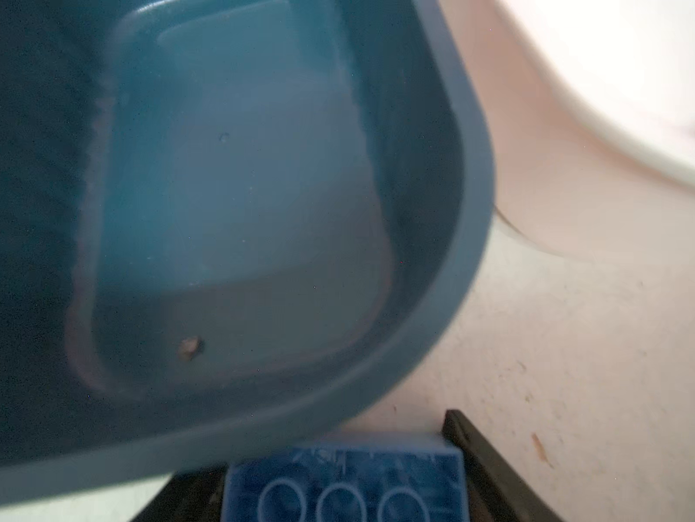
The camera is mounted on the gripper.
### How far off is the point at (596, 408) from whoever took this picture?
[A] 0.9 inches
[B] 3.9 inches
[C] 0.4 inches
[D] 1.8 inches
B

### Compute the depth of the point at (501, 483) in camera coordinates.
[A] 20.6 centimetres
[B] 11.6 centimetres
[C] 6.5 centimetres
C

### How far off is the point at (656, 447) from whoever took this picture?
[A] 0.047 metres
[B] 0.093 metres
B

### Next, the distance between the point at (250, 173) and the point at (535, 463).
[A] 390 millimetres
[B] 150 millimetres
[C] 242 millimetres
B

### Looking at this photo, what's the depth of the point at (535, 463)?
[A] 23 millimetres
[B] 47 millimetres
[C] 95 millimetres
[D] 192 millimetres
C

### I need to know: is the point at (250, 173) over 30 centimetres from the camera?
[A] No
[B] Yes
A

